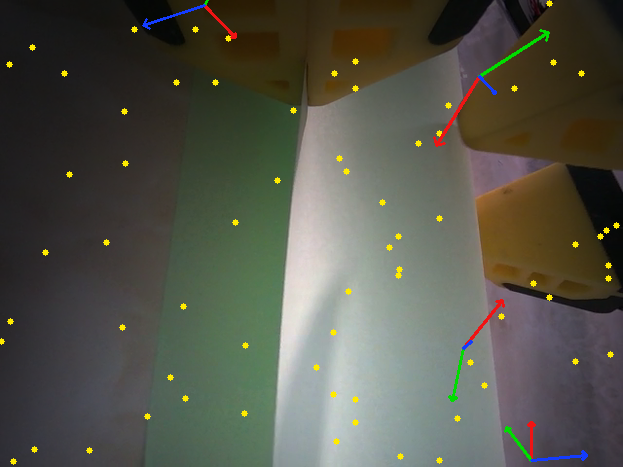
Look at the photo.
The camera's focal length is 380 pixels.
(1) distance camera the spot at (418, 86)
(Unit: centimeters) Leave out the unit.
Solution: 13.5
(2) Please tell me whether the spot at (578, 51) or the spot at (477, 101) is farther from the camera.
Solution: spot at (477, 101)
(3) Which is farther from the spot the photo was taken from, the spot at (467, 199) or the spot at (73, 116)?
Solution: spot at (467, 199)
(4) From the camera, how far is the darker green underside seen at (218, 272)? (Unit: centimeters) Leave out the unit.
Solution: 7.6
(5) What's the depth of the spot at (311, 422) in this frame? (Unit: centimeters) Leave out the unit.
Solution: 8.4
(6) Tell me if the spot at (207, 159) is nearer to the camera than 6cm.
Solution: no
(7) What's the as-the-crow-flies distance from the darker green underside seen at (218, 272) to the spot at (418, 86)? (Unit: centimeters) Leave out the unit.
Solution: 10.1
